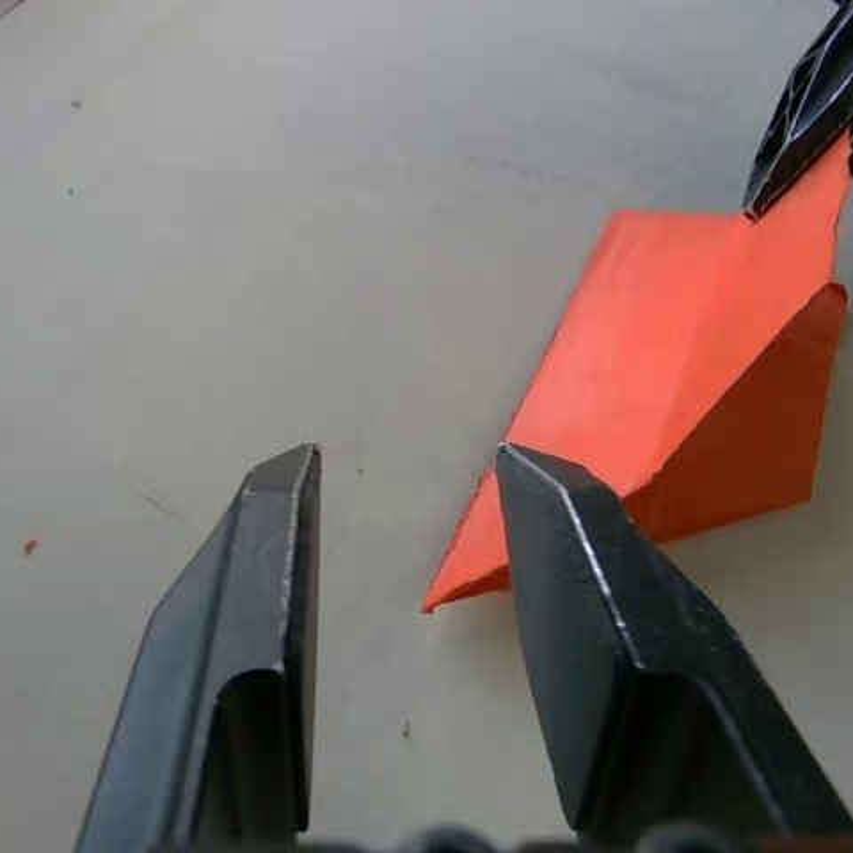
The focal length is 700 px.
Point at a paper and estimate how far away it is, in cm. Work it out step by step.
Location: (617, 391)
Edge pixels: (571, 304), (833, 354)
Apparent size = sqrt((833 - 571)**2 + (354 - 304)**2) = 267 px
True size ~ 7.0 cm
Distance from the camera = focal length * true size / apparent size = 700 * 7.0 / 267 = 18.4 cm
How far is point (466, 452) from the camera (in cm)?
17.6
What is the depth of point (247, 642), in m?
0.062
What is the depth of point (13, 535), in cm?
16.5
